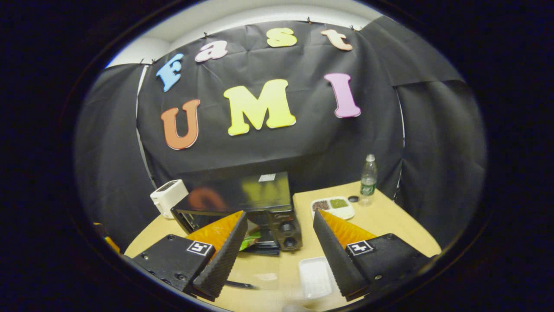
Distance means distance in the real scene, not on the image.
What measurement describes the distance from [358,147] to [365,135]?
91 millimetres

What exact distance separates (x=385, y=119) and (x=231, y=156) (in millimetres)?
937

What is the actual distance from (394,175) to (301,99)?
2.729 feet

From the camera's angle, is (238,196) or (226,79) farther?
(226,79)

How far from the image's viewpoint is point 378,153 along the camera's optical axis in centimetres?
67.9

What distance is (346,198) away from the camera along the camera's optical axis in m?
0.508

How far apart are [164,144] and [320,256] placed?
40.92 inches

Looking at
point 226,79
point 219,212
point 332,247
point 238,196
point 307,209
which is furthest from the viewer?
point 226,79

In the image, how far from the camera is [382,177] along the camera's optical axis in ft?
2.339

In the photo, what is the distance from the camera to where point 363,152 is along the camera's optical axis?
0.681 metres

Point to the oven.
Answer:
[243,201]

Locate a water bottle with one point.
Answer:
(367, 180)

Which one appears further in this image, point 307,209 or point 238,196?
point 307,209

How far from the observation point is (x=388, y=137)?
65.1 centimetres

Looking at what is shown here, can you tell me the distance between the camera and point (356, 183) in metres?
0.605

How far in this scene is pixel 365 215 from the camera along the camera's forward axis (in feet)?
1.231

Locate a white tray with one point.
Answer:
(316, 277)

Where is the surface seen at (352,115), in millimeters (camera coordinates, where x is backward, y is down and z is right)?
(-635, -261, 392)

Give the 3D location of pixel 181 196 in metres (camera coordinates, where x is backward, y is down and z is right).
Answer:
(-0.573, 0.221, -0.509)

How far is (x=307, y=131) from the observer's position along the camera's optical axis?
0.667m
